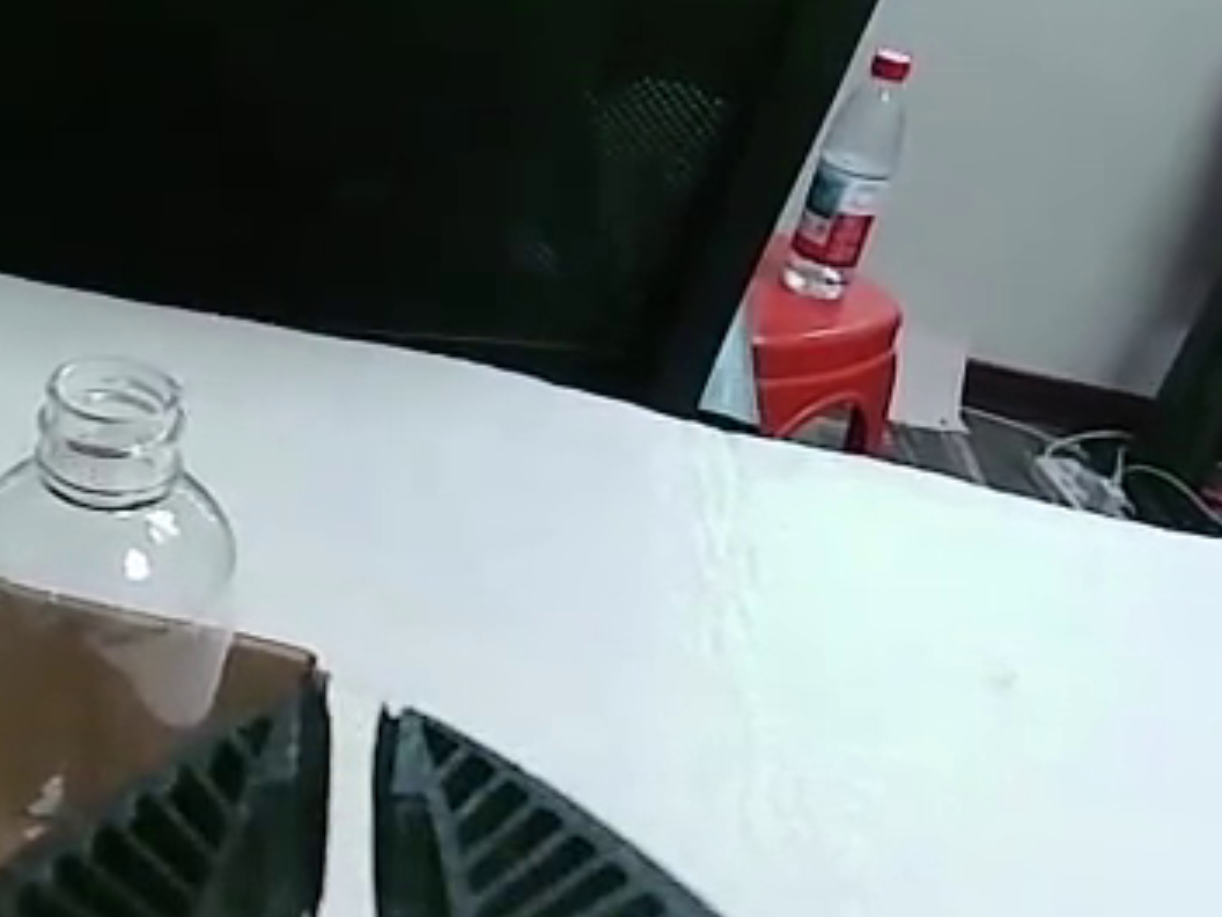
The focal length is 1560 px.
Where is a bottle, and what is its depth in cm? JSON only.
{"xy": [859, 154], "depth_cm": 135.3}
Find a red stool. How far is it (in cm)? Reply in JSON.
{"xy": [821, 352], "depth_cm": 139.9}
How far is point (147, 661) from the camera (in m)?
0.220
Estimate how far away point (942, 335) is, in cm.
217.8
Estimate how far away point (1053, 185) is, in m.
2.055
